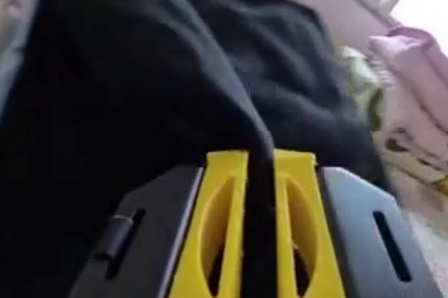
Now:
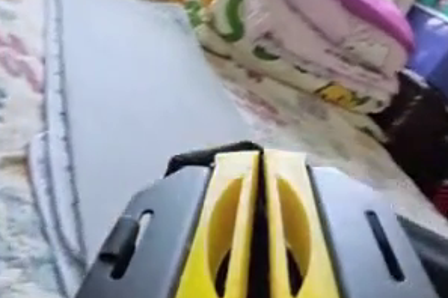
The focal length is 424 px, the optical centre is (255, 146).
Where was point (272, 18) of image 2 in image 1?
[406, 116]
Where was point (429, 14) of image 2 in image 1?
out of view
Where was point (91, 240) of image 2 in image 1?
hidden
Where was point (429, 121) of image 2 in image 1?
out of view
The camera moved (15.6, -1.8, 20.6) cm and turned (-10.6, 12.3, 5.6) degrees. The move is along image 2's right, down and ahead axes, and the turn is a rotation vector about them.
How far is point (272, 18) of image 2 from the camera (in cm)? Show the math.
In image 1: (406, 116)
Lens distortion: too large to triangulate
Depth by eye: about 134.7 cm
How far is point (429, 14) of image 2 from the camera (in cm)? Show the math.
In image 1: out of view, so can't triangulate
Depth by eye: about 207.1 cm
